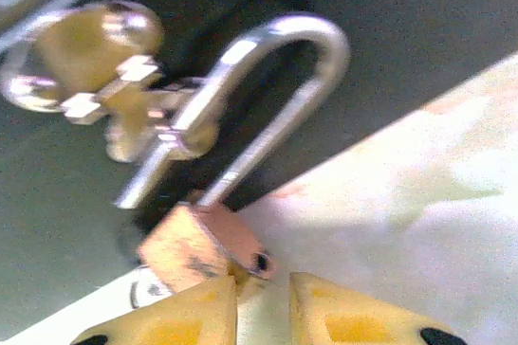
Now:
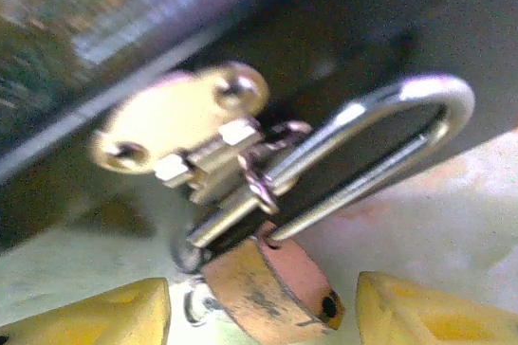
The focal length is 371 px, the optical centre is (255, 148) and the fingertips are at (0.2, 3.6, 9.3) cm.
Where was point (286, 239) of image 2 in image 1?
[215, 204]
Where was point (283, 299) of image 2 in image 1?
[218, 258]
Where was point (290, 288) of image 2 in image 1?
[224, 246]
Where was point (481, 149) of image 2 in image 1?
[395, 126]
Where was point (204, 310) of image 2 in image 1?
[149, 296]
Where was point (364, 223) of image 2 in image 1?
[296, 201]
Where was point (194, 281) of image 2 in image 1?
[140, 269]
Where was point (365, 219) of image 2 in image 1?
[297, 198]
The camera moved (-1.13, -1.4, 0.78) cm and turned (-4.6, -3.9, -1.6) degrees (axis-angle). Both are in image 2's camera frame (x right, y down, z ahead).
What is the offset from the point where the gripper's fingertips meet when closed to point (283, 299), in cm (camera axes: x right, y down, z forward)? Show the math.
Same point in image 1: (218, 258)
Lens distortion: small
Corrected for the turn = (218, 258) rotated by (4.6, 3.9, 1.6) degrees = (241, 225)
Disparity in y = 225 - 299 = -74 px
Pixels from centre = 225 - 148 = 77 px
Depth = (focal length × move down - pixels from centre × move ahead) / disparity = (371 × (-1.4) - 77 × 0.78) / (-74) = (-519.4 - 60.06) / (-74) = -579.46 / (-74) = 7.8 cm
Right of the camera = (x - centre x) × depth / focal length = (283 - 255) × 7.8 / 371 = 0.6 cm
Down from the camera = (y - centre y) × depth / focal length = (299 - 148) × 7.8 / 371 = 3.2 cm
Offset = (right, down, depth) - fingertips = (0.6, 3.2, 7.8) - (0.2, 3.6, 9.3) = (0.4, -0.4, -1.5) cm
Between the fingers? maybe
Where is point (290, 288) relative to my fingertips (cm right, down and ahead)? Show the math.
Same point in image 1: (224, 246)
Lens distortion: small
Corrected for the turn = (224, 246) rotated by (4.6, 3.9, 1.6) degrees = (247, 214)
Disparity in y = 214 - 288 = -74 px
Pixels from centre = 214 - 148 = 66 px
Depth = (focal length × move down - pixels from centre × move ahead) / disparity = (371 × (-1.4) - 66 × 0.78) / (-74) = (-519.4 - 51.48) / (-74) = -570.88 / (-74) = 7.7 cm
Right of the camera = (x - centre x) × depth / focal length = (290 - 255) × 7.7 / 371 = 0.7 cm
Down from the camera = (y - centre y) × depth / focal length = (288 - 148) × 7.7 / 371 = 2.9 cm
Offset = (right, down, depth) - fingertips = (0.7, 2.9, 7.7) - (0.2, 3.6, 9.3) = (0.5, -0.7, -1.6) cm
Between the fingers? maybe
